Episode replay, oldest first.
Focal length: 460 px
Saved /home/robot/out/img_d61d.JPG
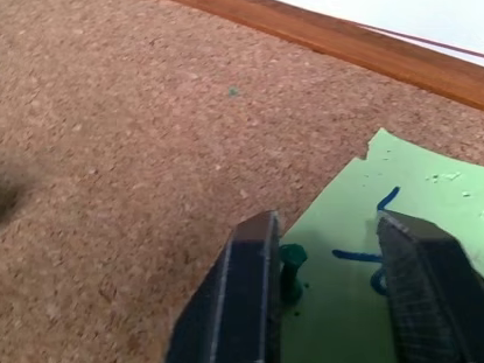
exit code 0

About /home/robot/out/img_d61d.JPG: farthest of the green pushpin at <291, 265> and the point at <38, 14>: The point at <38, 14>.
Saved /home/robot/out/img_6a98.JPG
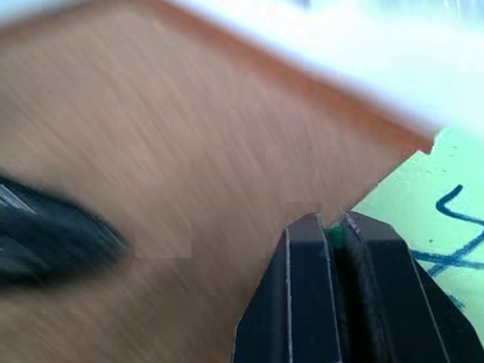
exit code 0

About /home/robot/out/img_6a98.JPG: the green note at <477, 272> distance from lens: 10.9 centimetres.
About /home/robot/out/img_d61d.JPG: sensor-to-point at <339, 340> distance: 9.2 centimetres.
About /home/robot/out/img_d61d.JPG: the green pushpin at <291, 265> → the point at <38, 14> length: 16.2 centimetres.
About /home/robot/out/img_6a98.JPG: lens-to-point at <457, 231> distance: 12.1 centimetres.
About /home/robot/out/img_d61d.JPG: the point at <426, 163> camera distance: 12.3 centimetres.
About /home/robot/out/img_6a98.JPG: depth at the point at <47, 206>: 11.9 centimetres.
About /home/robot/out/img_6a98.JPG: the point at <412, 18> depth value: 26.6 centimetres.
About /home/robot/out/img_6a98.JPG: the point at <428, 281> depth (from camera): 6.8 centimetres.
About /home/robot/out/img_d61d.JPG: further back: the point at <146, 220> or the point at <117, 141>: The point at <117, 141>.
